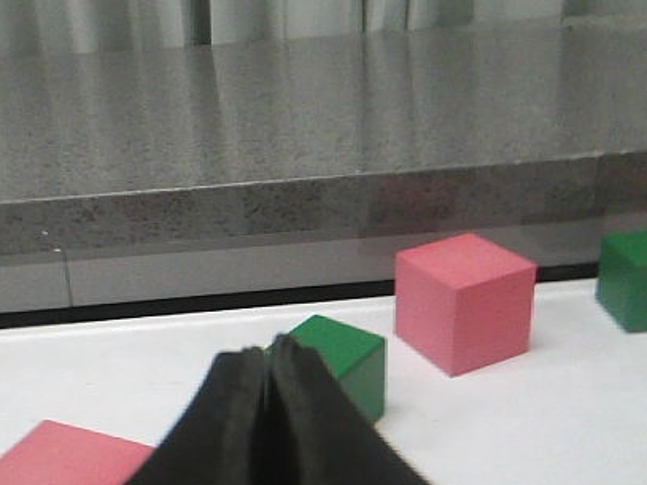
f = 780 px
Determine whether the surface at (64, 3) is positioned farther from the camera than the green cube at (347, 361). yes
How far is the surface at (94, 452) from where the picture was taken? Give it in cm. 30.5 cm
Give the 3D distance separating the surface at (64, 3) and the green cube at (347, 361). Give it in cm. 79.2 cm
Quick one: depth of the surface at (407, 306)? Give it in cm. 49.1 cm
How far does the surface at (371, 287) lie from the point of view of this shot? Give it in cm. 56.1 cm
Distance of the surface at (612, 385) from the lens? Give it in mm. 461 mm
